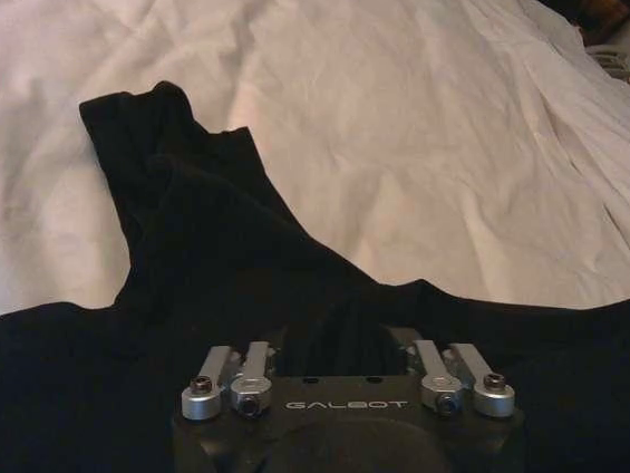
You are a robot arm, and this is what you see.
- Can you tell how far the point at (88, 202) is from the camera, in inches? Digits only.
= 10.0
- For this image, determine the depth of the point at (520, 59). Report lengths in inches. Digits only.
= 42.7
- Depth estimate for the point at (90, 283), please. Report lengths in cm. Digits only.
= 23.3
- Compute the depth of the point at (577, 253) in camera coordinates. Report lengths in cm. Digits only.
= 61.5
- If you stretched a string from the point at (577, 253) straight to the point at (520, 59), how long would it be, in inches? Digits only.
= 26.5
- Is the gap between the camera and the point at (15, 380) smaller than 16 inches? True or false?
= True.
